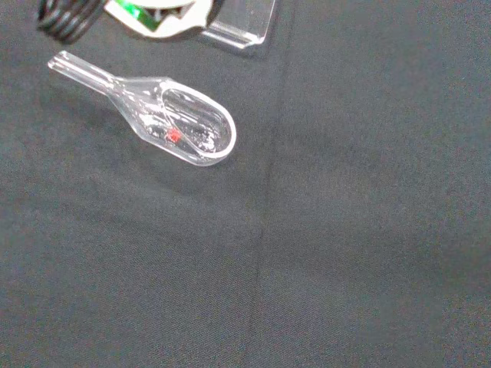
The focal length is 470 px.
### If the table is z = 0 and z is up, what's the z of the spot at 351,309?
0 millimetres

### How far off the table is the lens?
218 millimetres

